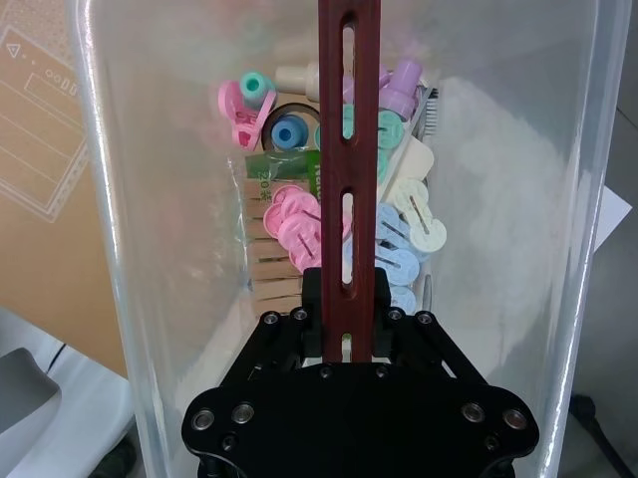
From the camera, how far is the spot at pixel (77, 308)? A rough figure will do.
49 cm from the camera.

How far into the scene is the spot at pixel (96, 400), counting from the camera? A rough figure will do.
It's 77 cm away.

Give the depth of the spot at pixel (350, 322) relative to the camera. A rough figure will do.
Around 15 cm.

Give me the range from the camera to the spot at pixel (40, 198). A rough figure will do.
Maybe 46 cm.

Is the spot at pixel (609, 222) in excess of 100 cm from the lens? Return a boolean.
False

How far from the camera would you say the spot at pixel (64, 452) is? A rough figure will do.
About 79 cm.

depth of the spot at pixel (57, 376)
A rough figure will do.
It's about 66 cm away.

